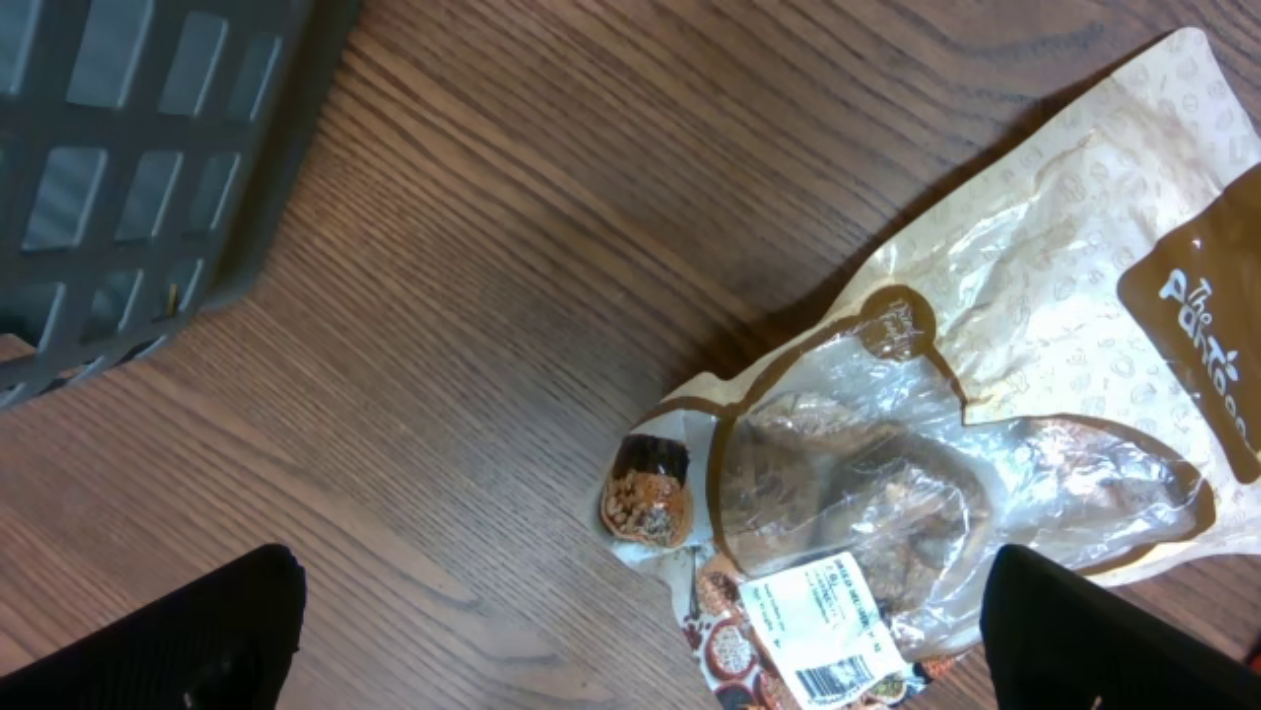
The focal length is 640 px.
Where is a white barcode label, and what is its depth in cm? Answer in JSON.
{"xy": [828, 641], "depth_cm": 20.9}
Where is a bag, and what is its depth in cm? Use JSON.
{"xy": [927, 454], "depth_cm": 19.5}
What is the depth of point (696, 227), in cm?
21.8
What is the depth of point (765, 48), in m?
0.202
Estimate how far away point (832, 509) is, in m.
0.202
